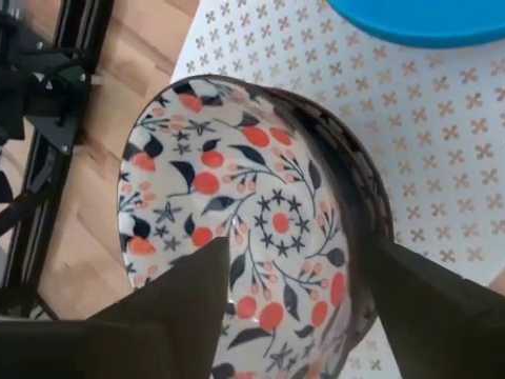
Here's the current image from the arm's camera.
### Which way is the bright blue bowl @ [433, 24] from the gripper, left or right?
right

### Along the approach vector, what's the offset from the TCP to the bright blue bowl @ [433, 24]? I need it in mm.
17 mm

